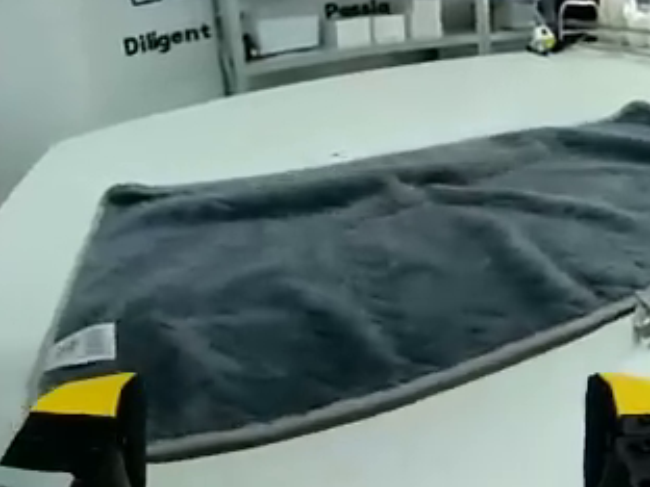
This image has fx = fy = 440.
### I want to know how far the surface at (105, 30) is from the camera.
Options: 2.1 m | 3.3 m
2.1 m

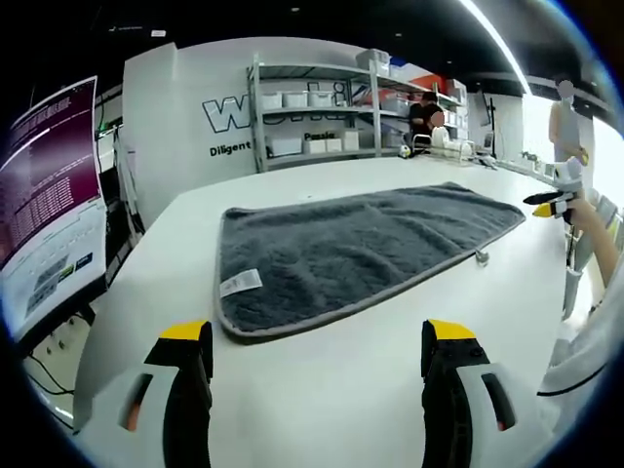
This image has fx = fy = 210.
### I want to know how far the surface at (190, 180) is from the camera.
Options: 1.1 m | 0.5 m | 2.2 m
2.2 m

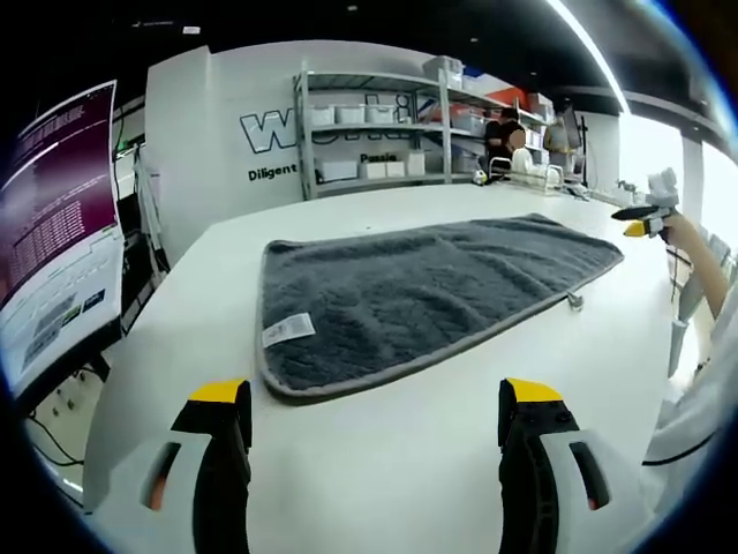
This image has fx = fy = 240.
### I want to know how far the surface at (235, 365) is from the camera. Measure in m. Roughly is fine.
0.2 m.

